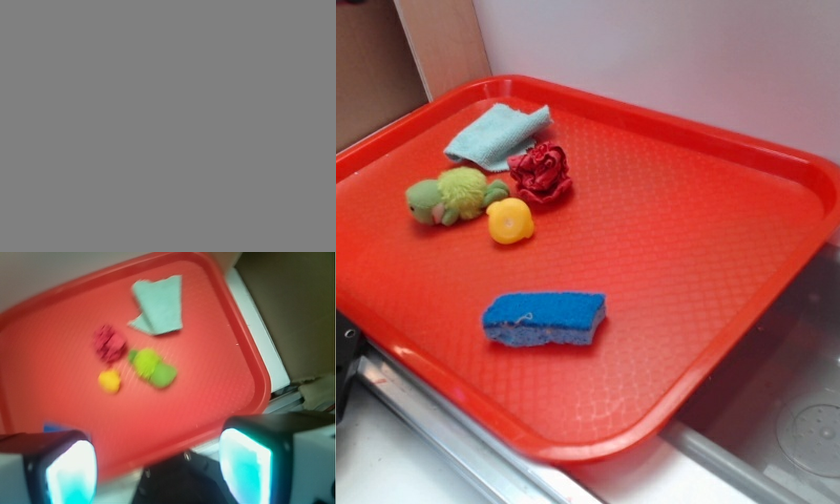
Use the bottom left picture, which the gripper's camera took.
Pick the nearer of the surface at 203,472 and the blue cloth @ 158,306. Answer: surface at 203,472
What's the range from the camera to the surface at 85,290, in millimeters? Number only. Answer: 313
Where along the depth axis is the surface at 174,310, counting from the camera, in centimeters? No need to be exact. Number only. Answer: 30
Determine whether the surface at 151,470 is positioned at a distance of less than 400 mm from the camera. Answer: Yes
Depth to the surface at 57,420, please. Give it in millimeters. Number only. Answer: 288
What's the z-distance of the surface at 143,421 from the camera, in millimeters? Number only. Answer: 288
